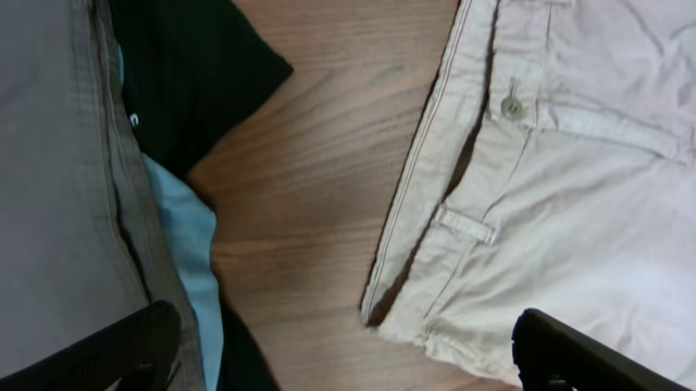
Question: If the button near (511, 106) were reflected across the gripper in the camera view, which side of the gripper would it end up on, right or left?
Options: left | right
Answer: left

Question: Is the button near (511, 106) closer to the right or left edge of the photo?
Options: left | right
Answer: right

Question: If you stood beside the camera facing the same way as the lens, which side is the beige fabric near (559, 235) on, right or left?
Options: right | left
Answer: right

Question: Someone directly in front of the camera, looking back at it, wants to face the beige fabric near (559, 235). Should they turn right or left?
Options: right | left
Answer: left

